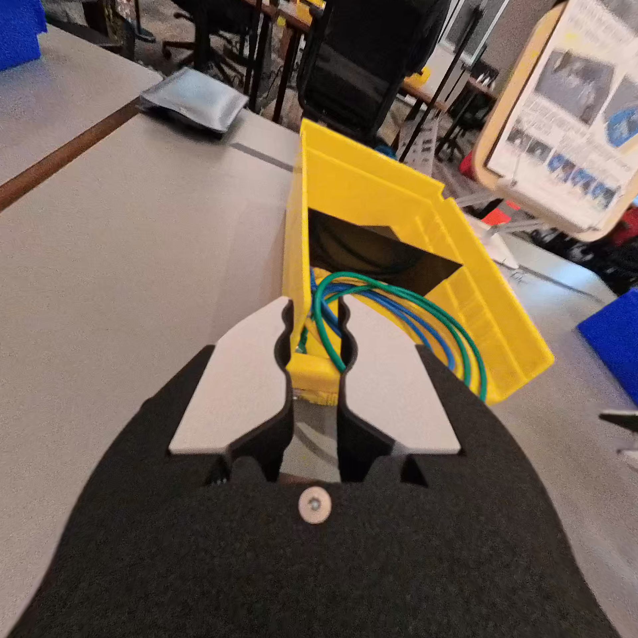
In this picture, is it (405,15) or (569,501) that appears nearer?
(569,501)

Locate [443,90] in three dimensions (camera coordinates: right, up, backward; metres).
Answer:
(0.946, 1.730, -2.030)

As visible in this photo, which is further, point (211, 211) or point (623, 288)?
point (623, 288)

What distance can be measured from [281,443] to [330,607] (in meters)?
0.039

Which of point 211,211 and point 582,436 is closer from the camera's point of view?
point 211,211

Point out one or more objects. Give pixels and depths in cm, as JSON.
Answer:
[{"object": "poster board", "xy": [569, 121], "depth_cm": 41.9}, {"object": "grey pouch", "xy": [196, 100], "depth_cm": 40.4}]

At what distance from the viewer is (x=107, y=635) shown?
36 millimetres

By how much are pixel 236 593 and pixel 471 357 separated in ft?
0.889

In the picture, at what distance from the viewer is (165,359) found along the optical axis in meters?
0.198

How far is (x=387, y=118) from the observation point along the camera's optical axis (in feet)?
13.681

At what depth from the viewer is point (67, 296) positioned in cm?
19.7

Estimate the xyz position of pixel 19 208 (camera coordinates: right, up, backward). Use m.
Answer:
(-0.249, 0.092, -0.223)

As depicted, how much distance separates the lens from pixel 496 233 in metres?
0.636

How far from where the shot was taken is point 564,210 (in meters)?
0.463

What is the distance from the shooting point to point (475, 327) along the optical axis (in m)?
0.272

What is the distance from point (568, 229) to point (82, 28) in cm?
113.2

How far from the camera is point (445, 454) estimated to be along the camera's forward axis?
6.1 centimetres

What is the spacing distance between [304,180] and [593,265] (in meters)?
4.376
